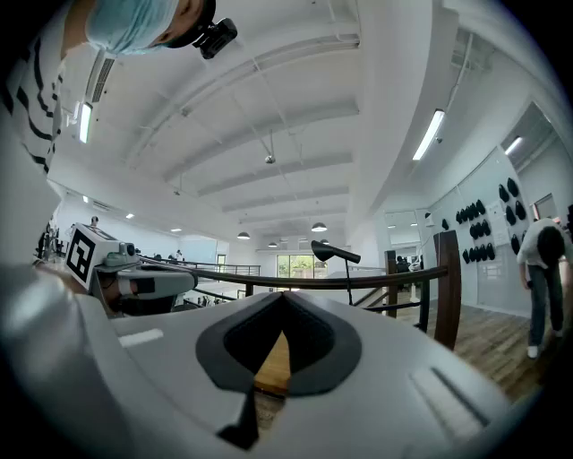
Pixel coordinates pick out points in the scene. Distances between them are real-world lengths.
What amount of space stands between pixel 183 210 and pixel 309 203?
566.8cm

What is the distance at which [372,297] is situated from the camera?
191.2cm

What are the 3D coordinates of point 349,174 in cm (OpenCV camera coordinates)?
(213.9, -165.2, 391.9)

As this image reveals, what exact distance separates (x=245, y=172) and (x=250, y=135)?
1556 mm

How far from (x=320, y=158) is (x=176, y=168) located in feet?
14.382

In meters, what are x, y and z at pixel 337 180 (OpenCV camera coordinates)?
(1.888, -1.551, 4.307)

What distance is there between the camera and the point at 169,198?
15.609 feet

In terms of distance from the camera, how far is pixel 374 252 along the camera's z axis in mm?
3166

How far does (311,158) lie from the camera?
3.487m

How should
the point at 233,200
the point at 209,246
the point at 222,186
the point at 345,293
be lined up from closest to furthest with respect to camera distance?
the point at 345,293 → the point at 222,186 → the point at 233,200 → the point at 209,246

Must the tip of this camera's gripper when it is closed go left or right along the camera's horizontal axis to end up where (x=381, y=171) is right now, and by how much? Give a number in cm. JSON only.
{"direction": "right", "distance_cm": 145.5}

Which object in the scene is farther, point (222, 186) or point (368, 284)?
point (222, 186)

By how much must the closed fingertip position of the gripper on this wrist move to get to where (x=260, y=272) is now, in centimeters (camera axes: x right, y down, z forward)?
(-115.2, 246.4, 691.4)

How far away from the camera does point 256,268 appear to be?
23.032 ft

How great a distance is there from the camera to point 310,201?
211.88 inches

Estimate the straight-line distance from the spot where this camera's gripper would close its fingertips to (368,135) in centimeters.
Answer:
273.5

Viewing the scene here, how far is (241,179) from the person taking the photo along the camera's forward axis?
4.330m

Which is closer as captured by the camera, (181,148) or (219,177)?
(181,148)

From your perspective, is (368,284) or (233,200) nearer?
(368,284)

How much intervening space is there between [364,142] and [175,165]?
5.001 metres

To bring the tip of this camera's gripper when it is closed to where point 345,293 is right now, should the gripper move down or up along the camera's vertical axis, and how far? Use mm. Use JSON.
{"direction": "down", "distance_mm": 1143}

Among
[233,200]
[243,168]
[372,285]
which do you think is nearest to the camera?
[372,285]

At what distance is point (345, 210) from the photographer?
5.862m

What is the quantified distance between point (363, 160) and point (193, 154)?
4.182 meters

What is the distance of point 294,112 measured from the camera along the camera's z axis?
2189mm

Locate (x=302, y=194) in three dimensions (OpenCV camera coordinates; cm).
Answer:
(75.2, -119.6, 509.5)

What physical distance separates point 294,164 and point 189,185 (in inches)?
154.18
